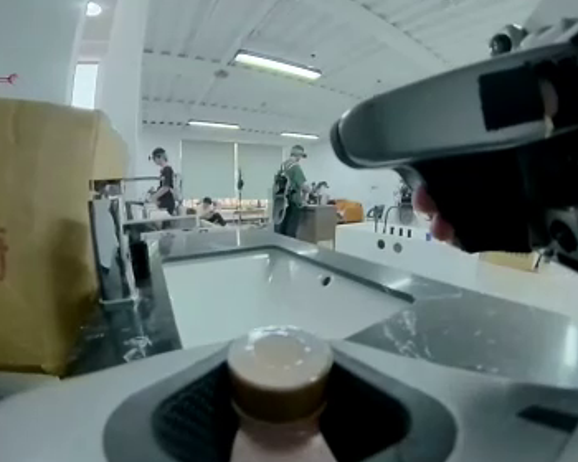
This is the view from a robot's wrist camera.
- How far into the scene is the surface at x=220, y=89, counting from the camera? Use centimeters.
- 353 centimetres
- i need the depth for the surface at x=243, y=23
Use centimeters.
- 214 centimetres
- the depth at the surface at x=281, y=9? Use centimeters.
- 194 centimetres
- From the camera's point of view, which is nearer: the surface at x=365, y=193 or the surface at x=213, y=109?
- the surface at x=213, y=109
